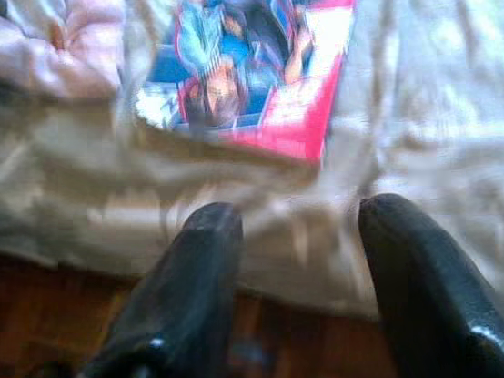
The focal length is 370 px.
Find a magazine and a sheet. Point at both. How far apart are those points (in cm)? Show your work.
Magazine: at (246, 73), depth: about 30.2 cm
Sheet: at (458, 116), depth: about 30.9 cm
Offset across the image: about 18.3 cm
Depth offset = 30.9 - 30.2 = 0.7 cm
Straight-line distance = sqrt(offset across the image^2 + depth offset^2) = sqrt(18.3^2 + 0.7^2) = 18.3 cm
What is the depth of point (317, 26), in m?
0.320
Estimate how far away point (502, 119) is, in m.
0.310
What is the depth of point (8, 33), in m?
0.267
